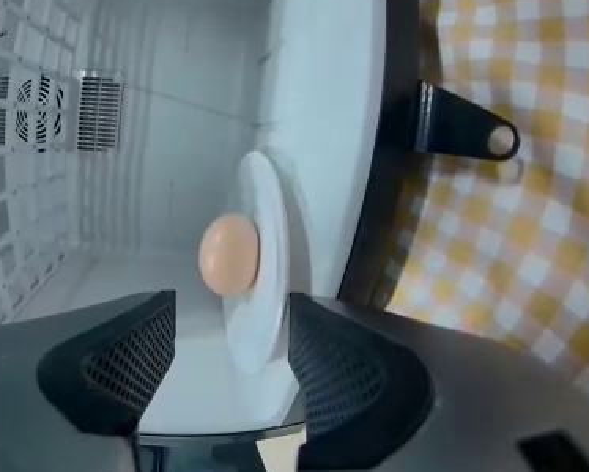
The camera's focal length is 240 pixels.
1. Estimate how far from the lens the brown egg at (229, 254) is. Tell me briefly.
Estimated at 14.2 centimeters.
2. The spot at (396, 148) nearer to the lens than the spot at (279, 192)? Return a boolean.
true
3. Next, the distance between the spot at (347, 164) and the white plate at (268, 250). Tell me briefly.
6.3 centimeters or so.
4. How far is the white plate at (268, 250) from me, looking through this camera? Tell me briefly.
13.4 centimeters from the camera.
5. Where along the depth axis is the spot at (57, 85), counting from the camera? Answer in a sentence.
That's 14.0 centimeters.
